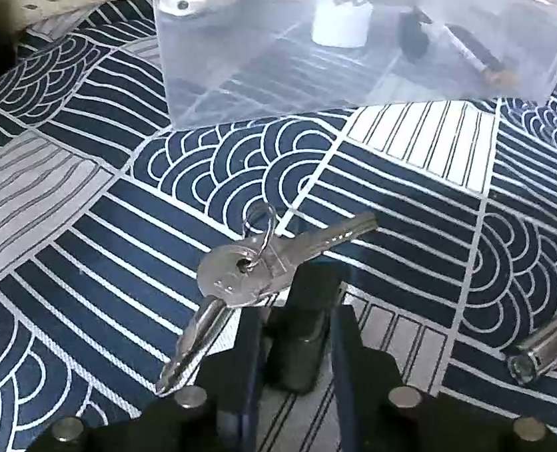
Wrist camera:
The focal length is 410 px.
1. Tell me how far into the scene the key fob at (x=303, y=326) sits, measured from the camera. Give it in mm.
Its depth is about 122 mm.
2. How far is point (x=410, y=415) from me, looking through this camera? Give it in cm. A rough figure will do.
That's 7 cm.
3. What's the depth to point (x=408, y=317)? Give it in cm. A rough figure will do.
The depth is 13 cm.
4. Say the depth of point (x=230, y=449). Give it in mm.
Its depth is about 69 mm.
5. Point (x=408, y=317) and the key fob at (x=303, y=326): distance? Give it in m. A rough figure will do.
It's about 0.04 m.
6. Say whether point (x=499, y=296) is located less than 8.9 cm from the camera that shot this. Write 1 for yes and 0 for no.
0
